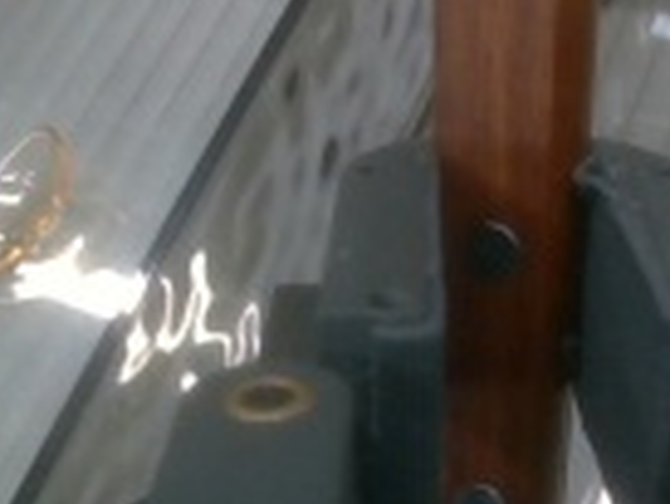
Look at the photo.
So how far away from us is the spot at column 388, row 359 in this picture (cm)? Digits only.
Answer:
7.1
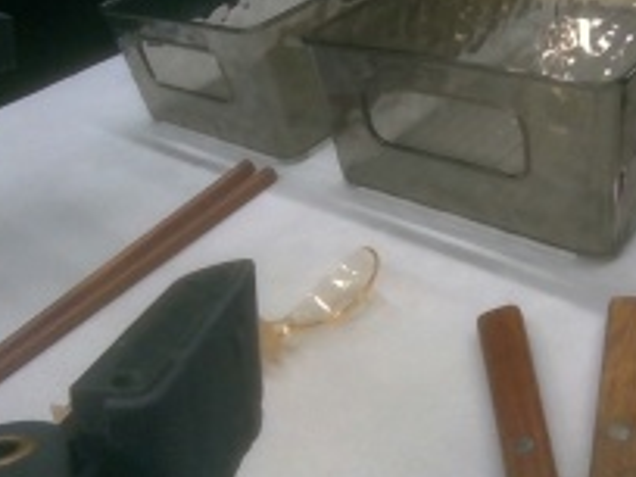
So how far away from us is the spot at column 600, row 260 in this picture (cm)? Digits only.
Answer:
25.7
